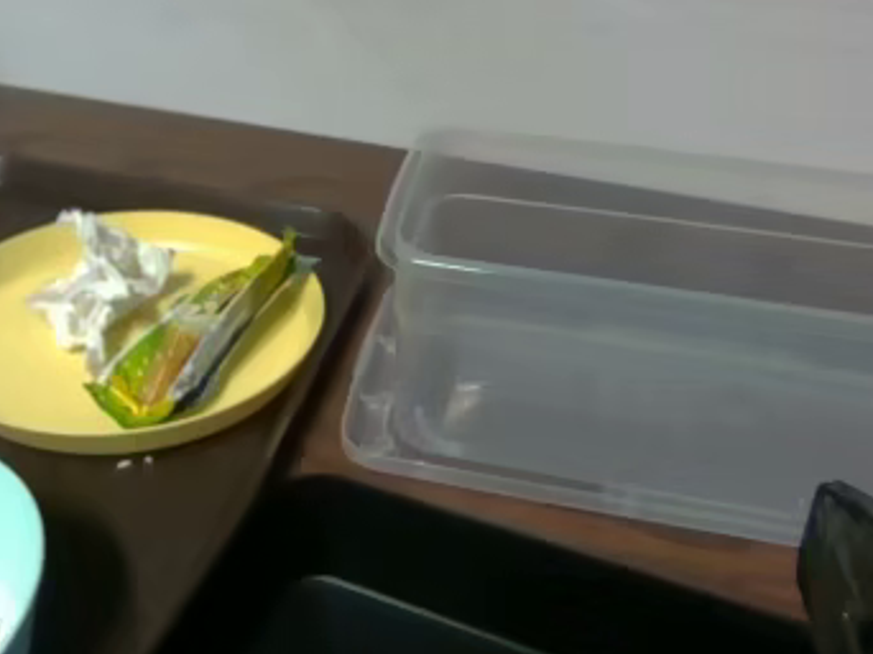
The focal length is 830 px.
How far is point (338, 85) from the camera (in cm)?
62.4
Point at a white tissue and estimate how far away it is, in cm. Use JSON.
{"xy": [123, 266], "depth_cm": 40.0}
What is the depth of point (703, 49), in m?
0.54
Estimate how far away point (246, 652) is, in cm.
26.2
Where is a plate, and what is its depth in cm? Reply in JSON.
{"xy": [1, 369], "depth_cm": 37.4}
